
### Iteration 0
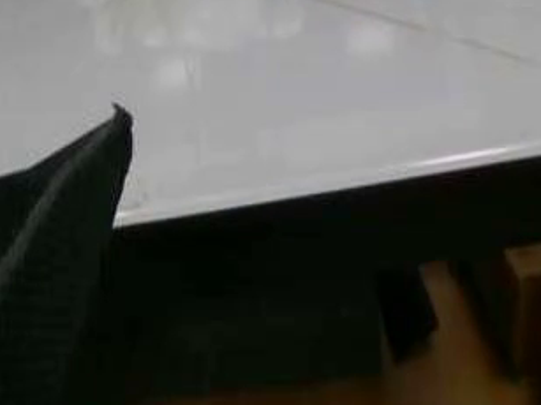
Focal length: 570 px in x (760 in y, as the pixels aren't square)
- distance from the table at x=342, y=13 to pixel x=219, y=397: 95.6 centimetres.
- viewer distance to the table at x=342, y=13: 29.4 centimetres.

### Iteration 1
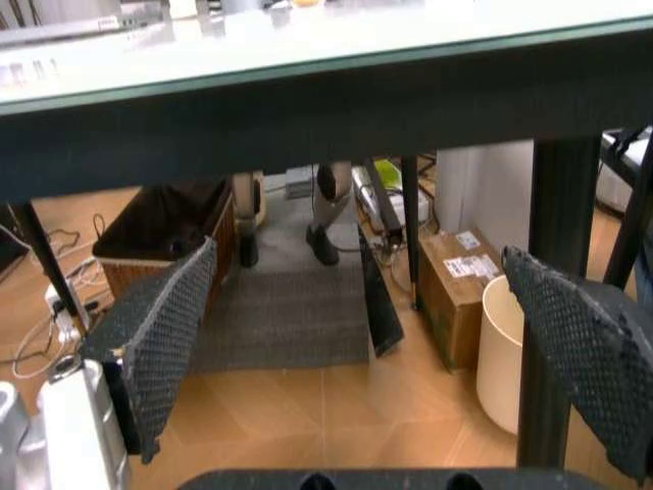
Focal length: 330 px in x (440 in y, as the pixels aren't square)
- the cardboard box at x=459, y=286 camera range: 97.8 centimetres.
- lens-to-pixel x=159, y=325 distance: 8.4 centimetres.
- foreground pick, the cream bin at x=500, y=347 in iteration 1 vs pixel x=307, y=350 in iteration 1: The cream bin at x=500, y=347 in iteration 1.
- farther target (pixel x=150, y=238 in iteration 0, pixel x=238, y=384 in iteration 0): Pixel x=238, y=384 in iteration 0.

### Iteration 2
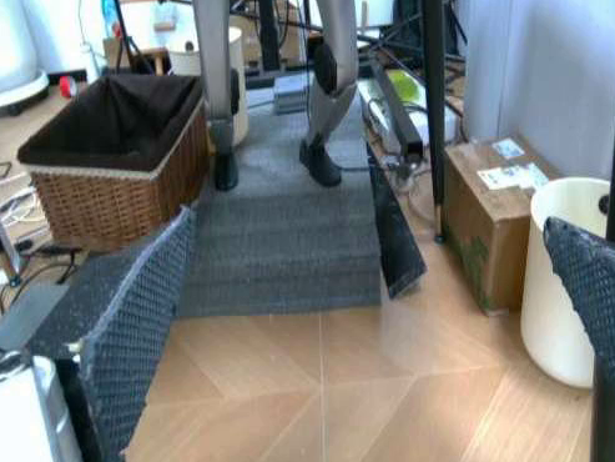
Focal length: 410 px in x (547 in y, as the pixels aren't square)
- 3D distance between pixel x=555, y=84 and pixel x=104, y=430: 108.1 centimetres.
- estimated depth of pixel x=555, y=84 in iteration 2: 91.5 centimetres.
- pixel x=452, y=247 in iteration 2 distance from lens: 110.1 centimetres.
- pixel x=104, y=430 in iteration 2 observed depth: 7.9 centimetres.
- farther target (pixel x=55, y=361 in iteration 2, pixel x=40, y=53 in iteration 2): Pixel x=40, y=53 in iteration 2.
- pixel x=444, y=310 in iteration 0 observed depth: 119.9 centimetres.
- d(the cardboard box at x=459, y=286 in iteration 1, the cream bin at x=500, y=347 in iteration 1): 21.8 centimetres.
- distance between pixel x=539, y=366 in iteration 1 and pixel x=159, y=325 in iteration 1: 35.3 centimetres.
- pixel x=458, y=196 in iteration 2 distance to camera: 101.7 centimetres.
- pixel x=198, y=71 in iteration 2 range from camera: 129.9 centimetres.
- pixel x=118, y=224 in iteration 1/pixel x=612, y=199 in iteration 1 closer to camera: Pixel x=118, y=224 in iteration 1.
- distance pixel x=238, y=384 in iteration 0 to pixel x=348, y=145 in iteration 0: 98.4 centimetres.
